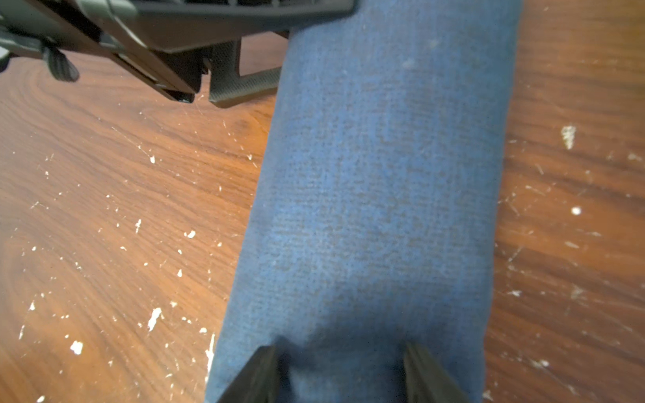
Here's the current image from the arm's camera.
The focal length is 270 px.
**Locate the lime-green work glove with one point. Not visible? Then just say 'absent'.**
absent

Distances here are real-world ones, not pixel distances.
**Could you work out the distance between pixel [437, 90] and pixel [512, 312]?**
84 mm.

